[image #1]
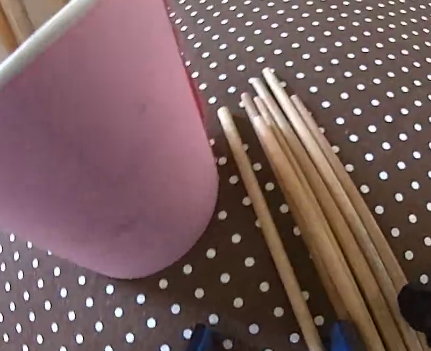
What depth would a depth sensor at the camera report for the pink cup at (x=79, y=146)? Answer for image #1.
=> 0.071 m.
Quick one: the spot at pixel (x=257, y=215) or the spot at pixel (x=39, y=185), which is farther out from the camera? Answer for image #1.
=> The spot at pixel (x=257, y=215).
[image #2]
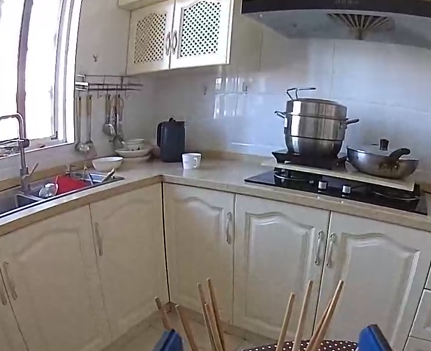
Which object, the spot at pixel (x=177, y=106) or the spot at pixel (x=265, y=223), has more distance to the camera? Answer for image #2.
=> The spot at pixel (x=177, y=106).
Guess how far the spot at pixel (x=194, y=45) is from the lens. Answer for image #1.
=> 0.186 m.
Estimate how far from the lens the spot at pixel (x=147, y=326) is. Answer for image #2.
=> 1.452 m.
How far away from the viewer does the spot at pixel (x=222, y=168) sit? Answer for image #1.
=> 0.147 m.
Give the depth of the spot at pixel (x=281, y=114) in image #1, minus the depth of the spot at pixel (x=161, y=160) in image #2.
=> -1.671 m.
